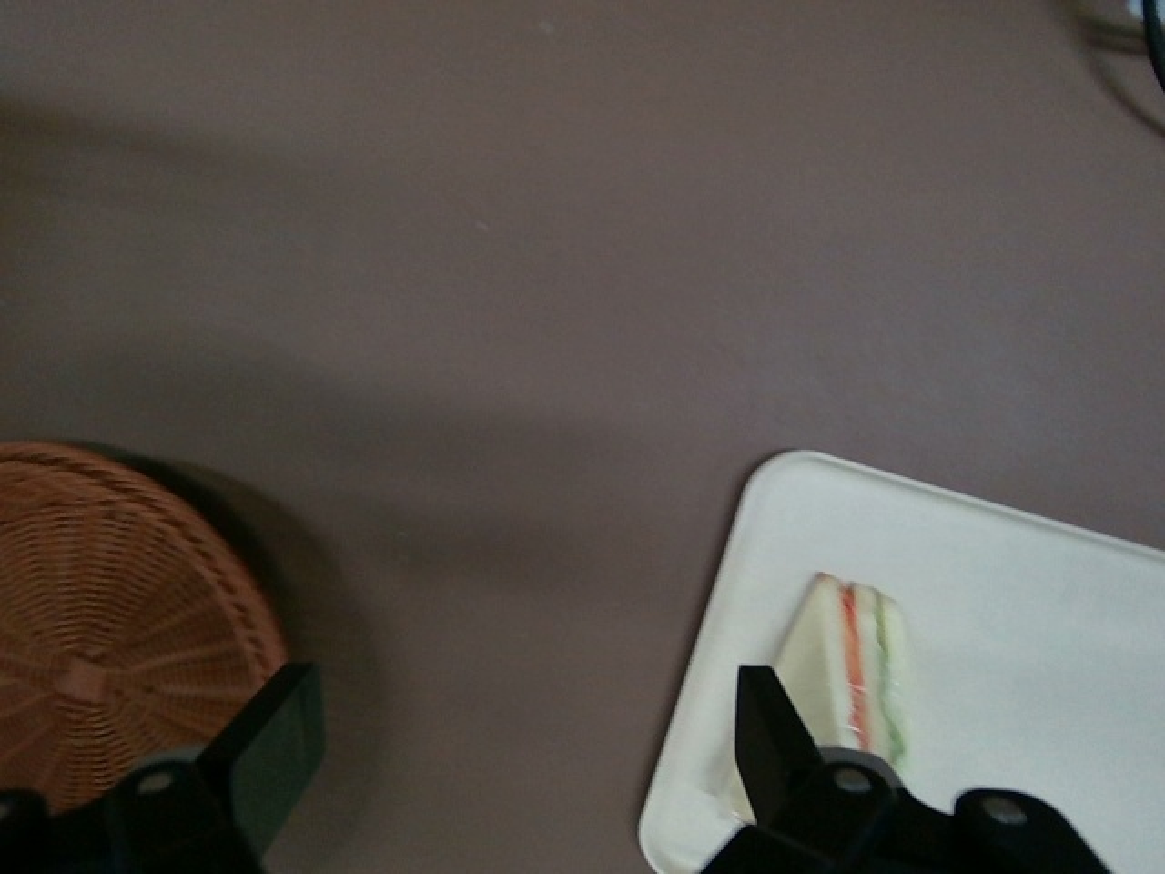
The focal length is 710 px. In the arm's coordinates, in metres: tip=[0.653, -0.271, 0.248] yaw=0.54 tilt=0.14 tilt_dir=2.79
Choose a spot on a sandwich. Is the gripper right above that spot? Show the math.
Sandwich: pixel (850, 665)
Spot straight below the gripper: (601, 513)
Error right in the image ~ 0.138 m
Error up in the image ~ -0.085 m
Image right, in the arm's axes = (cos(yaw), sin(yaw)) = (cos(0.54), sin(0.54)) = (0.858, 0.514)
Image up, in the arm's axes = (-sin(yaw), cos(yaw)) = (-0.514, 0.858)
Move = error right * image right + error up * image up = 0.138 * (0.858, 0.514) + (-0.085) * (-0.514, 0.858) = (0.162, -0.002) m
Goal = tip + move = (0.653, -0.271) + (0.162, -0.002) = (0.815, -0.273) m
Distance to move = sqrt(0.162**2 + (-0.002)**2) = 0.162 m
Lined up (within 0.02 m)? 0.162 >= 0.02, so no
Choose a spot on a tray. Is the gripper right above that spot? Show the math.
Tray: pixel (1038, 603)
Spot straight below the gripper: (601, 513)
Error right in the image ~ 0.240 m
Error up in the image ~ -0.051 m
Image right, in the arm's axes = (cos(yaw), sin(yaw)) = (cos(0.54), sin(0.54)) = (0.858, 0.514)
Image up, in the arm's axes = (-sin(yaw), cos(yaw)) = (-0.514, 0.858)
Move = error right * image right + error up * image up = 0.240 * (0.858, 0.514) + (-0.051) * (-0.514, 0.858) = (0.232, 0.080) m
Goal = tip + move = (0.653, -0.271) + (0.232, 0.080) = (0.885, -0.191) m
Distance to move = sqrt(0.232**2 + 0.080**2) = 0.245 m
Lined up (within 0.02 m)? 0.245 >= 0.02, so no
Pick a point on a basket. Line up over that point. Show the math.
Basket: pixel (110, 610)
Spot straight below the gripper: (601, 513)
Error right in the image ~ -0.289 m
Error up in the image ~ -0.055 m
Image right, in the arm's axes = (cos(yaw), sin(yaw)) = (cos(0.54), sin(0.54)) = (0.858, 0.514)
Image up, in the arm's axes = (-sin(yaw), cos(yaw)) = (-0.514, 0.858)
Move = error right * image right + error up * image up = -0.289 * (0.858, 0.514) + (-0.055) * (-0.514, 0.858) = (-0.220, -0.196) m
Goal = tip + move = (0.653, -0.271) + (-0.220, -0.196) = (0.433, -0.467) m
Distance to move = sqrt((-0.220)**2 + (-0.196)**2) = 0.295 m
Lined up before moving (within 0.02 m)? 0.295 >= 0.02, so no
